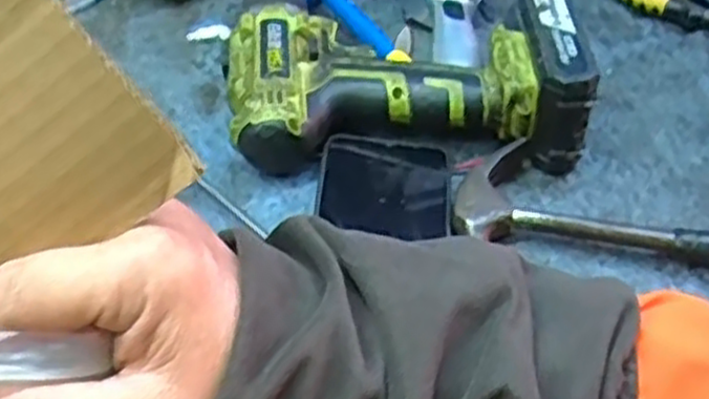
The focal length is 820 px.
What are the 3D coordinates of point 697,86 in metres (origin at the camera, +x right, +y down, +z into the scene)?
(0.247, -0.081, 0.582)

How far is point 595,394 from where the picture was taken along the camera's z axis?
12.00 inches

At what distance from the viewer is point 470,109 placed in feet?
1.62

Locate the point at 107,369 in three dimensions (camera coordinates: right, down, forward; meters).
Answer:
(-0.082, 0.056, 0.275)

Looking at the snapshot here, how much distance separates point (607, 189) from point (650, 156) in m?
0.04

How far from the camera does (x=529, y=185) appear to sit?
1.642ft

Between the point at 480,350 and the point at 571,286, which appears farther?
the point at 571,286

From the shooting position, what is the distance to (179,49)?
587 mm

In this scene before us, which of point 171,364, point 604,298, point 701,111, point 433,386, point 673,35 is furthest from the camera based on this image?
point 673,35

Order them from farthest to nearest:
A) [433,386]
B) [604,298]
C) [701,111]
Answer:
[701,111]
[604,298]
[433,386]

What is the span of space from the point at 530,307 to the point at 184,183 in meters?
0.15

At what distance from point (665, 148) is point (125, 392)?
392 mm

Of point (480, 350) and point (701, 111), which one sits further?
point (701, 111)

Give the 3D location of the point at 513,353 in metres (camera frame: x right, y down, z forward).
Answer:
(0.058, 0.056, 0.299)

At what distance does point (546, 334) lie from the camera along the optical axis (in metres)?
0.32

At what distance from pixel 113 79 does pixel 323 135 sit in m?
0.25

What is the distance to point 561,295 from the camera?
337mm

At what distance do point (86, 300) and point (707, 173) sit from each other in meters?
0.41

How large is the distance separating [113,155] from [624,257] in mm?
309

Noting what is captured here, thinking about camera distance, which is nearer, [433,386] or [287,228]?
[433,386]

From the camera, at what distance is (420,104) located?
48.7 cm

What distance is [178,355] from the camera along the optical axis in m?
0.26

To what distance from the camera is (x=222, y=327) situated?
0.27m
